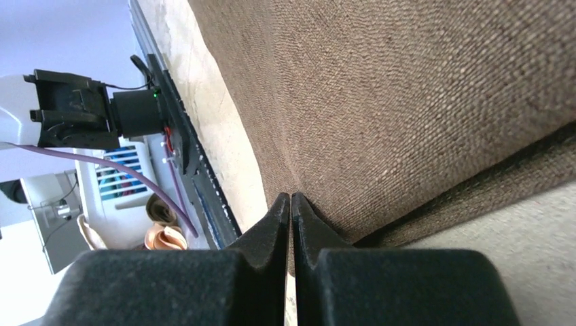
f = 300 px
Question: gripper has to go right for the cloth at (392, 93)?
Answer: yes

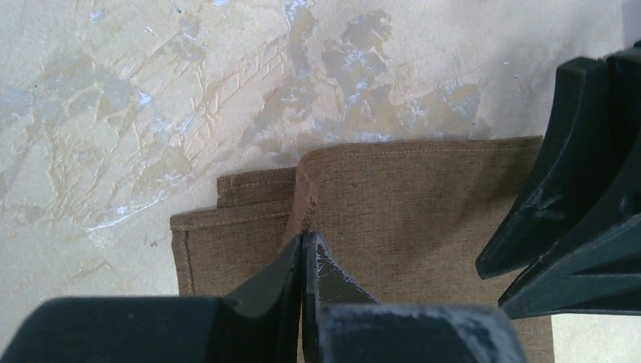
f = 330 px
Question: gripper has to go right for the cloth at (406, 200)?
Answer: yes

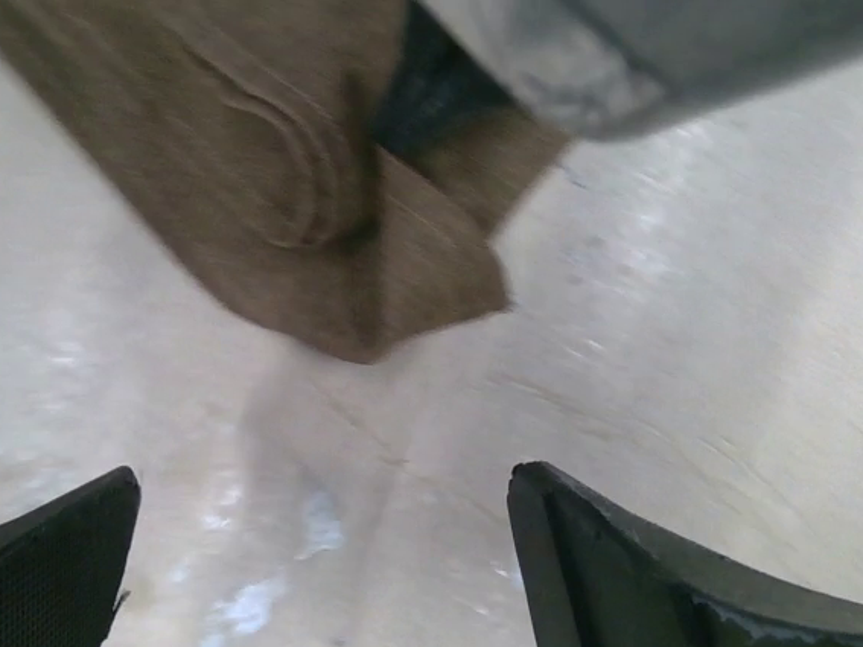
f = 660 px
Question: gripper has to go right for the soft brown cloth napkin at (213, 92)?
Answer: no

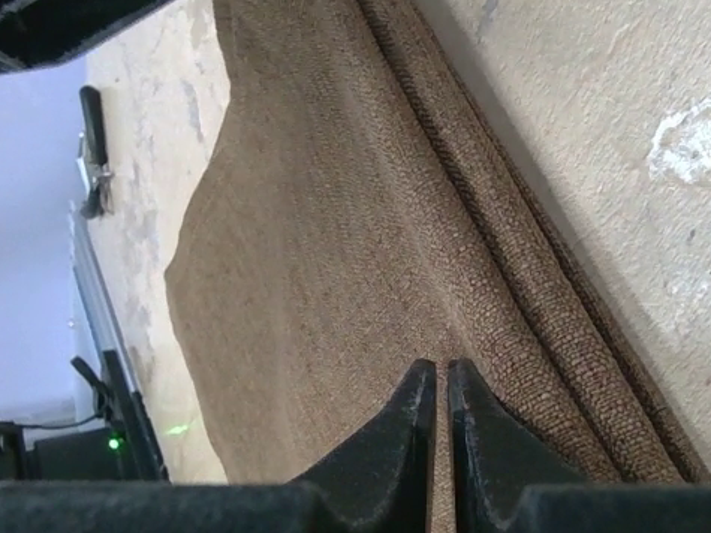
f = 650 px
Question: gripper has to go right for the cloth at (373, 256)?
Answer: no

